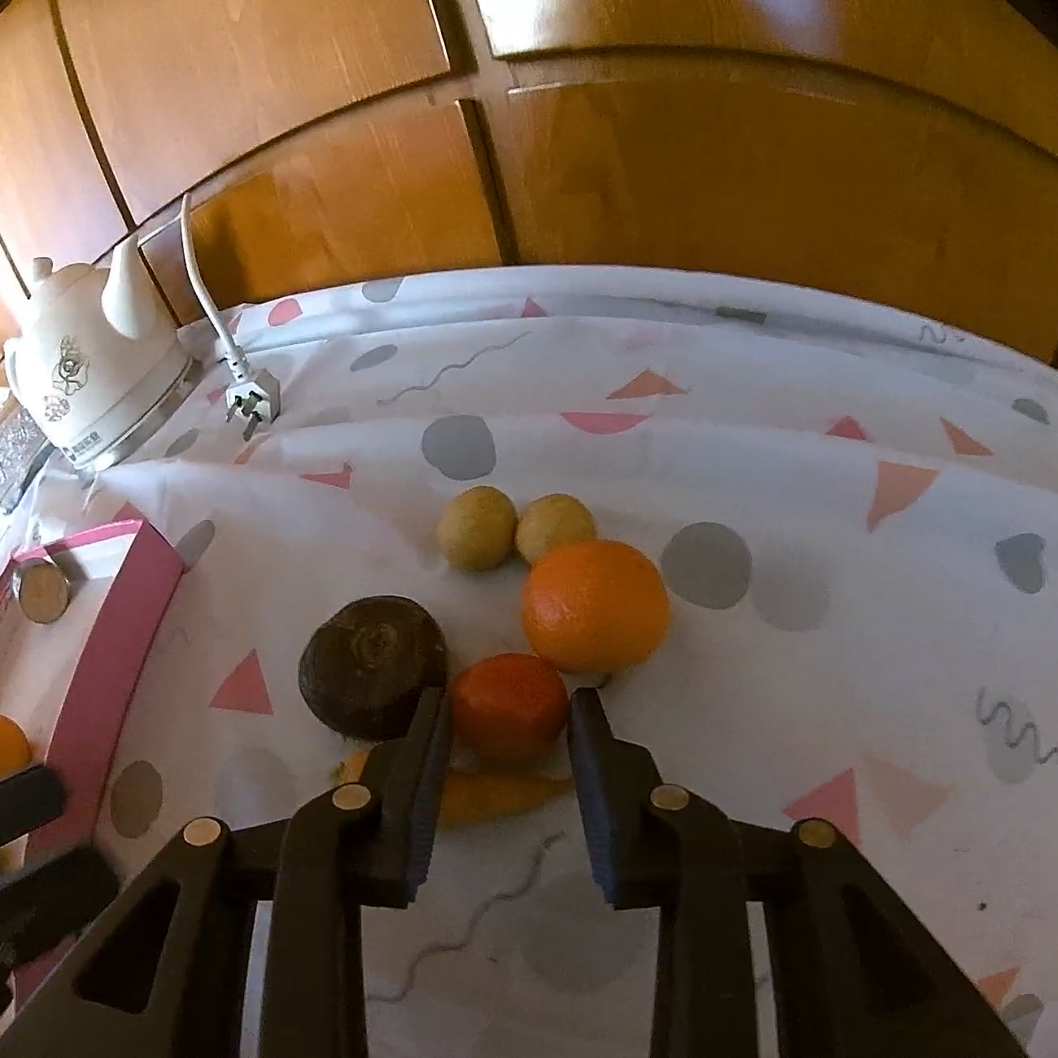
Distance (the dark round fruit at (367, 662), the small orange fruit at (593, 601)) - 6.2 centimetres.
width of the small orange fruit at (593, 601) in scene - 3.7 centimetres.
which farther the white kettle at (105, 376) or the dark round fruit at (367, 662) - The white kettle.
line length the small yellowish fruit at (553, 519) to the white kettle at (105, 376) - 36.2 centimetres.
